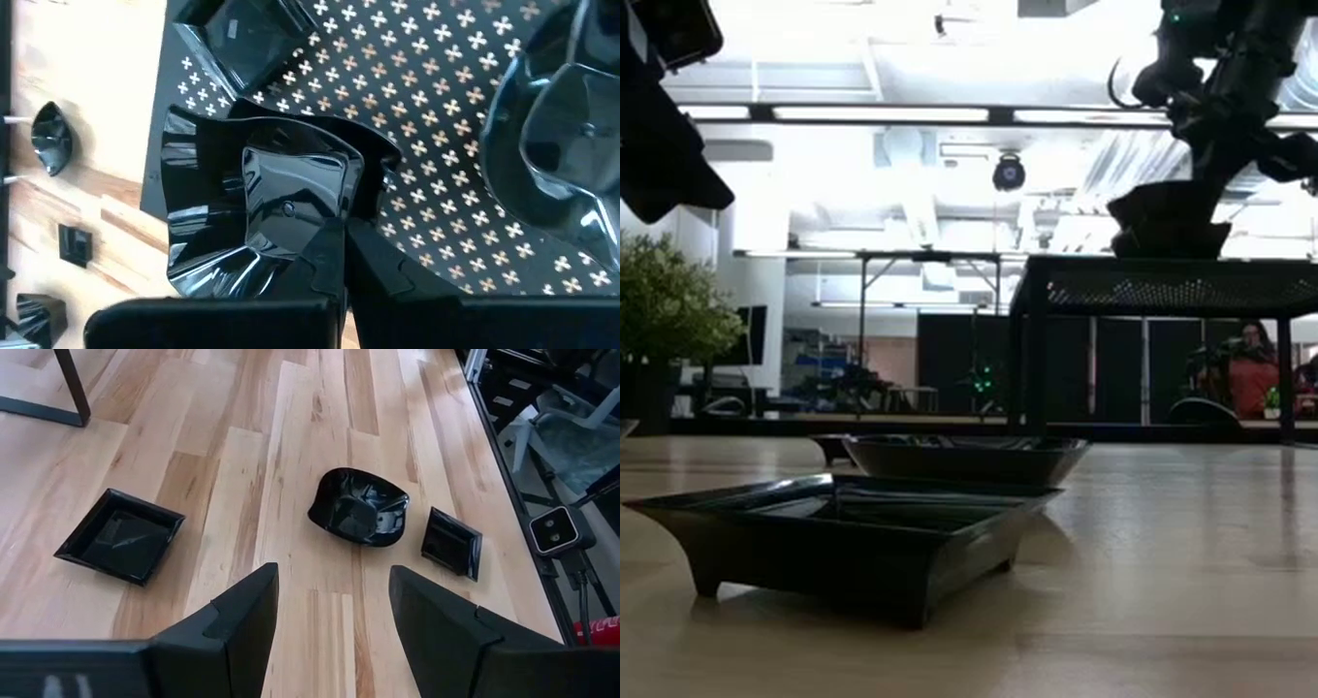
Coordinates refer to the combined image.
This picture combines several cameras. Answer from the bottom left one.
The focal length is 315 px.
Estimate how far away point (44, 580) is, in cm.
21.0
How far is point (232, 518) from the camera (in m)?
0.275
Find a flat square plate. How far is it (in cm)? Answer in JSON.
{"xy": [121, 533], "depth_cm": 23.5}
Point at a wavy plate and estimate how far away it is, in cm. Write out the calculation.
Location: (358, 506)
Opposite edges: (317, 490), (404, 524)
Span in pixels = √((404 − 317)² + (524 − 490)²) = 93 px
Actual span ≈ 8.8 cm
Distance = focal length × actual span ÷ span in pixels = 315 × 8.8 ÷ 93 = 29.8 cm
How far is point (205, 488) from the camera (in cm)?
28.1
